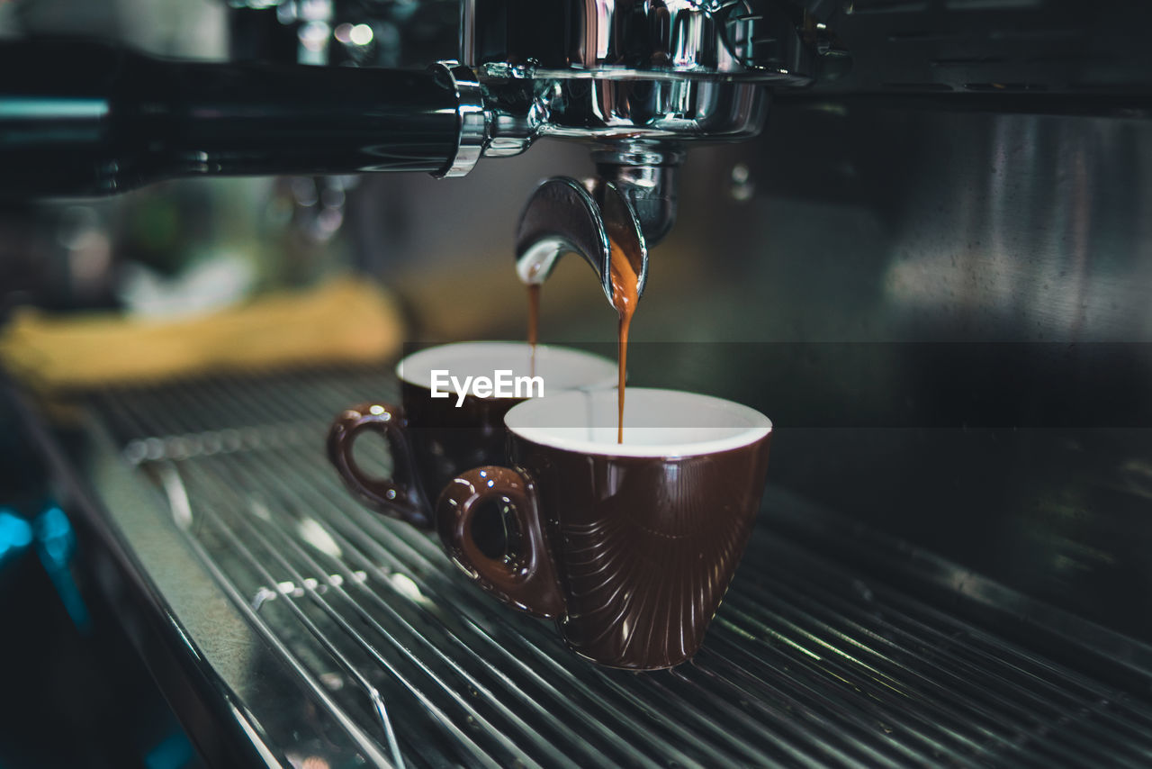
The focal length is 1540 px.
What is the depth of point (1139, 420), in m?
0.38
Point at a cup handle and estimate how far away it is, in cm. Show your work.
Position in the image: (534, 549)
Edges: (463, 473), (547, 617)
Span in pixels = sqrt((547 - 463)^2 + (617 - 473)^2) = 167 px
True span ≈ 4.1 cm
Depth = focal length * true span / span in pixels = 1540 * 4.1 / 167 = 37.8 cm
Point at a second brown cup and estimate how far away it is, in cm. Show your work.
Position in the image: (448, 420)
Edges: (342, 480), (598, 355)
Span in pixels = sqrt((598 - 342)^2 + (480 - 355)^2) = 285 px
True span ≈ 8.1 cm
Depth = focal length * true span / span in pixels = 1540 * 8.1 / 285 = 43.8 cm
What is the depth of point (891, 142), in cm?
43.0
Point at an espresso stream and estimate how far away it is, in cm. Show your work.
Position in the image: (622, 308)
Edges: (608, 241), (617, 442)
Span in pixels = sqrt((617 - 608)^2 + (442 - 241)^2) = 201 px
True span ≈ 4.9 cm
Depth = focal length * true span / span in pixels = 1540 * 4.9 / 201 = 37.5 cm
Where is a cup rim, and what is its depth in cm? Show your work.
Position in the image: (643, 449)
Edges: (505, 427), (769, 429)
Span in pixels = sqrt((769 - 505)^2 + (429 - 427)^2) = 264 px
True span ≈ 6.3 cm
Depth = focal length * true span / span in pixels = 1540 * 6.3 / 264 = 36.8 cm
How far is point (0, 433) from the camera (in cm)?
60.8
